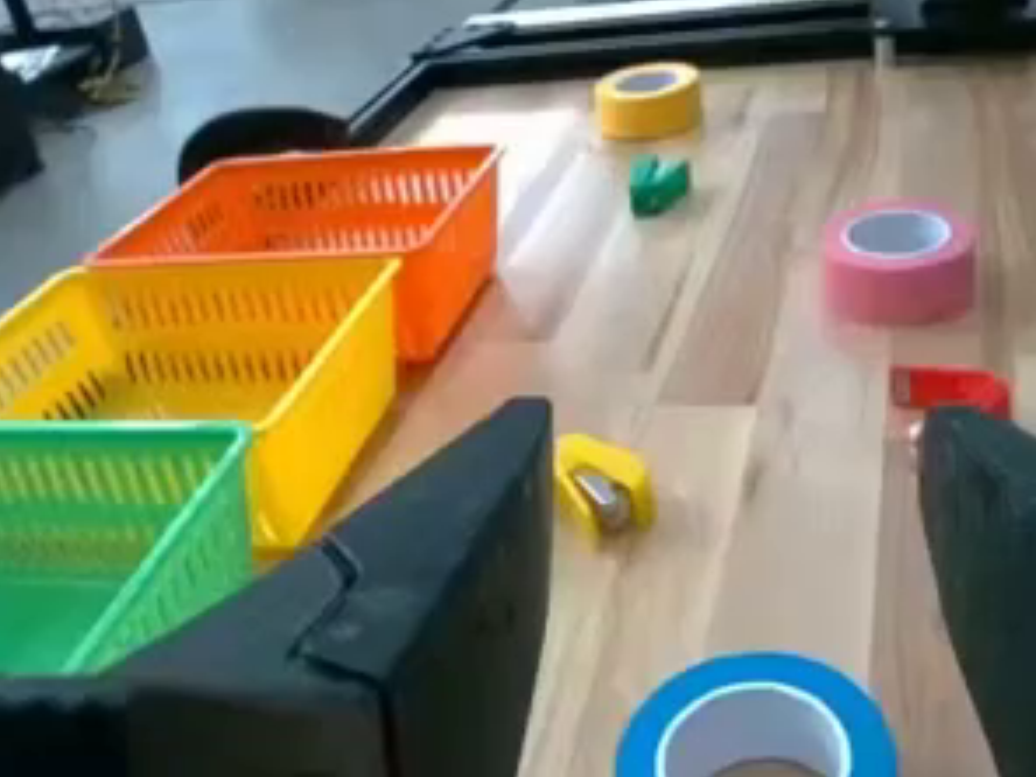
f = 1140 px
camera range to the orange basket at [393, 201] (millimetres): 537
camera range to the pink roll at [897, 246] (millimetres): 466
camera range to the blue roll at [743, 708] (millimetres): 263
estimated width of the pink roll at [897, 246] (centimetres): 5.6
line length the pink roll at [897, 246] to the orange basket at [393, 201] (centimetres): 23.4
